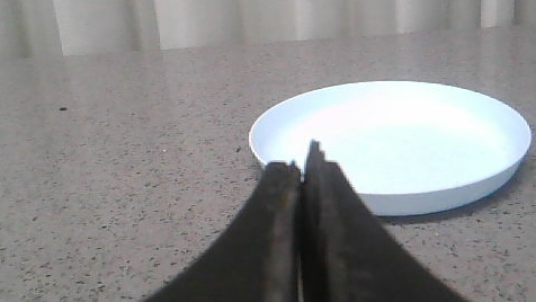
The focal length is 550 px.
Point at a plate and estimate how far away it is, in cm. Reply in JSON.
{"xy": [394, 140], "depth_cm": 40.5}
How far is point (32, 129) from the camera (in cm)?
48.6
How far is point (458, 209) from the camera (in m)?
0.313
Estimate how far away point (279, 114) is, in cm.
42.5
